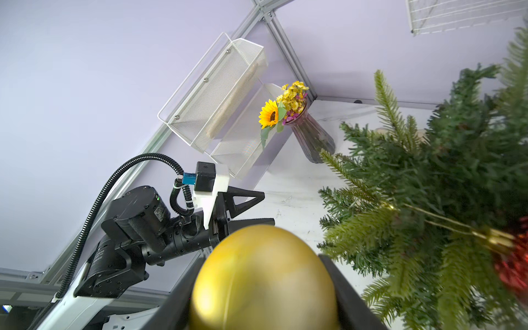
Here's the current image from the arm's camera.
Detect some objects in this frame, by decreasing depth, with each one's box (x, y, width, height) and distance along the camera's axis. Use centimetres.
- white mesh basket: [210, 84, 73, 93], 68.5 cm
- purple glass vase: [284, 106, 51, 57], 58.2 cm
- white mesh basket: [158, 33, 110, 119], 58.1 cm
- yellow sunflower: [259, 100, 20, 29], 51.1 cm
- yellow flower bouquet: [259, 81, 50, 67], 49.2 cm

